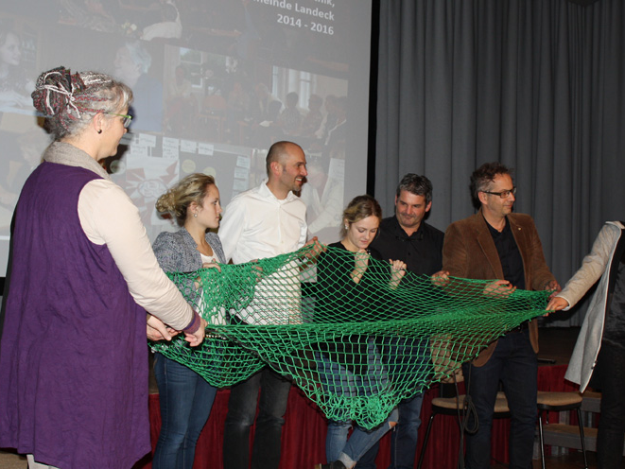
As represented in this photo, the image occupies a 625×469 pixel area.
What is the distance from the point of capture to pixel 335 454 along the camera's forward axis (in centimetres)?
313

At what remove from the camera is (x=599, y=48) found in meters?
7.79

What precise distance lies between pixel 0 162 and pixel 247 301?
2281mm

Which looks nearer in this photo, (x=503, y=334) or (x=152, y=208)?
(x=503, y=334)

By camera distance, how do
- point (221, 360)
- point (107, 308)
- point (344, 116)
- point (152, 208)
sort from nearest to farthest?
1. point (107, 308)
2. point (221, 360)
3. point (152, 208)
4. point (344, 116)

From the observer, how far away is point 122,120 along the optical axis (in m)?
1.89

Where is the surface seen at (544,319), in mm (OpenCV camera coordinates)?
(2557, 934, 6910)

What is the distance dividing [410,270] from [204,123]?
217 cm

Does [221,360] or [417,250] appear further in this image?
[417,250]

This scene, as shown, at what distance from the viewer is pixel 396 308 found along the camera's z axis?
3219mm

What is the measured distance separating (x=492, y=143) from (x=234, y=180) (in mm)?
3437

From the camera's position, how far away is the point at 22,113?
4222mm

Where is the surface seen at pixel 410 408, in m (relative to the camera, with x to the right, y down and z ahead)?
(0.52, 0.92, 3.35)

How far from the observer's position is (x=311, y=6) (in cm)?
532

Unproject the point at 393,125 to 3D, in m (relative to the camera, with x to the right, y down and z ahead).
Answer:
(0.82, -1.11, 6.40)

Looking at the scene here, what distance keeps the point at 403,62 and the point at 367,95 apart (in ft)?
3.23

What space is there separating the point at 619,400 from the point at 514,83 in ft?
15.6

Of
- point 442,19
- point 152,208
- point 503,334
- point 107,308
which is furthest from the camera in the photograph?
point 442,19

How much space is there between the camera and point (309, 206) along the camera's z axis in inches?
207

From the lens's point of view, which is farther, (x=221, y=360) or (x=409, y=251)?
(x=409, y=251)

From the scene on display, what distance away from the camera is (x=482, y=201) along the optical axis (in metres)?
3.51

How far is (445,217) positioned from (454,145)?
81 centimetres

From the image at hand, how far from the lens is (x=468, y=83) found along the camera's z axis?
680 cm
